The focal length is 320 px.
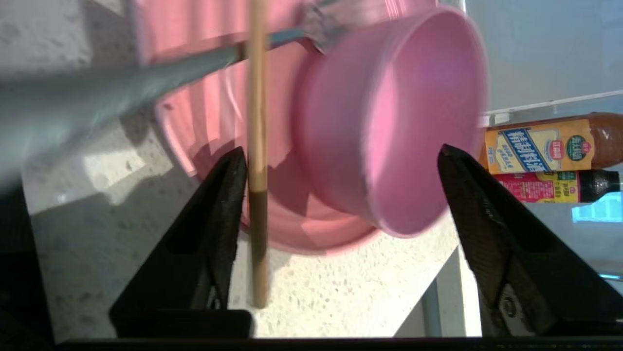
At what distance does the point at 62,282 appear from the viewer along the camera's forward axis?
0.299 feet

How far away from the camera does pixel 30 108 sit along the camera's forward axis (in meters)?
0.087

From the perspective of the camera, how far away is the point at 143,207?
0.364 feet

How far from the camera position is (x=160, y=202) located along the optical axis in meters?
0.116

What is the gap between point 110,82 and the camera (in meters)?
0.104

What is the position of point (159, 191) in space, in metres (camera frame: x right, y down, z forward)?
(-0.056, 0.004, 0.116)

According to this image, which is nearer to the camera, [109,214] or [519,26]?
[109,214]

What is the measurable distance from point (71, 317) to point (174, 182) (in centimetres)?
5.2

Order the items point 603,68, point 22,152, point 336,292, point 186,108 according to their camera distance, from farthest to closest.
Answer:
point 603,68 > point 336,292 > point 186,108 > point 22,152

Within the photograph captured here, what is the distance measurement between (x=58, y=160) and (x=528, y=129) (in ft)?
1.708

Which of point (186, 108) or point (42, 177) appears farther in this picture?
point (186, 108)

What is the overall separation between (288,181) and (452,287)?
419 mm

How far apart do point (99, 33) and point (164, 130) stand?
0.119 ft

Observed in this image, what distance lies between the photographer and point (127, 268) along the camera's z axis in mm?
106

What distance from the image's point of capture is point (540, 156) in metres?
0.439

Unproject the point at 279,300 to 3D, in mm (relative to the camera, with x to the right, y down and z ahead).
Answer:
(-17, 61, 163)

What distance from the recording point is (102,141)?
0.334ft

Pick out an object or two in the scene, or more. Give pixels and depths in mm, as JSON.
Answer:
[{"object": "paler pink plate", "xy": [204, 126], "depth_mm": 128}, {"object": "speckled counter", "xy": [331, 302], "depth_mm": 197}]
